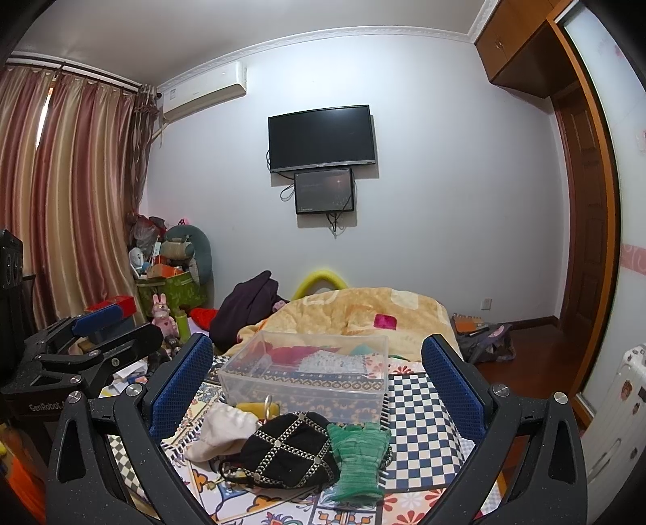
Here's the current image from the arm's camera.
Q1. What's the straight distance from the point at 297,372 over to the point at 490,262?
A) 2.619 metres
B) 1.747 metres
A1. B) 1.747 metres

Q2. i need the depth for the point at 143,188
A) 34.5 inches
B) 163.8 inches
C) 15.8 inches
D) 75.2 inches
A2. D) 75.2 inches

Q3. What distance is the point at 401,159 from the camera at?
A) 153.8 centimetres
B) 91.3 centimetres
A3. A) 153.8 centimetres

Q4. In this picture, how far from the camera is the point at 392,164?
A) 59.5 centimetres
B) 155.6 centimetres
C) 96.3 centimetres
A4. B) 155.6 centimetres

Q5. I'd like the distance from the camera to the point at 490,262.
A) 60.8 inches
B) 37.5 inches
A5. A) 60.8 inches

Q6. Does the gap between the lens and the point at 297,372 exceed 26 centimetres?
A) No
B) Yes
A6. B) Yes

